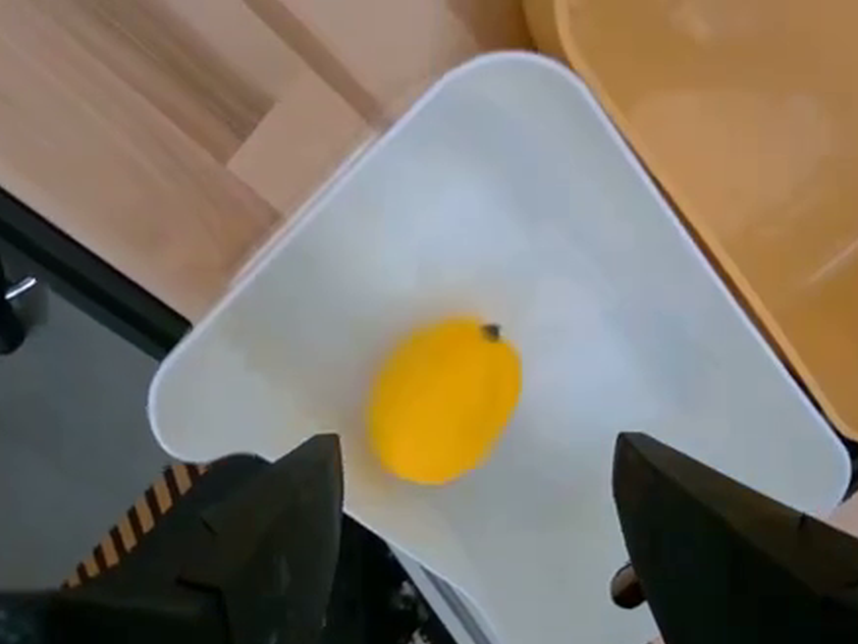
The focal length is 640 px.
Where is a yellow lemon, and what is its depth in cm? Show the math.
Pixel: (446, 399)
Endpoints: (399, 478), (483, 324)
Apparent size = √((483 - 399)² + (478 - 324)²) = 175 px
Physical size ≈ 6.4 cm
Distance from the camera = focal length · physical size / apparent size = 640 · 6.4 / 175 = 23.4 cm
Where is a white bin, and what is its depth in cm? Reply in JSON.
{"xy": [629, 352], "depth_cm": 26.7}
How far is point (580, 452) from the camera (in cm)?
28.8
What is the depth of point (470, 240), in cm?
23.7
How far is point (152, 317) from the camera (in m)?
0.24
